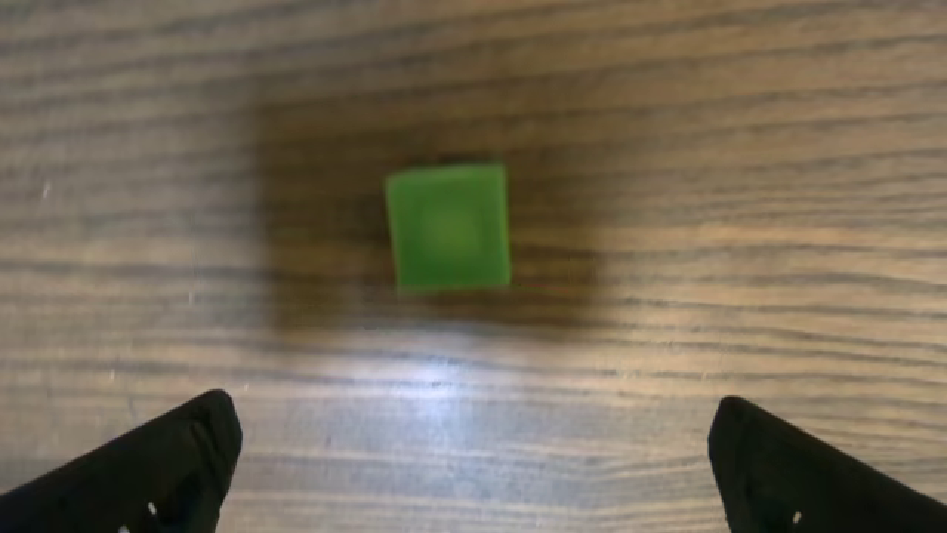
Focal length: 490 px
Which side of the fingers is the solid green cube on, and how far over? Looks like 0.6 cm left.
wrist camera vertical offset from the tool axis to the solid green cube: It's 3.7 cm up.
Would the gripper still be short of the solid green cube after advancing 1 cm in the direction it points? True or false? True
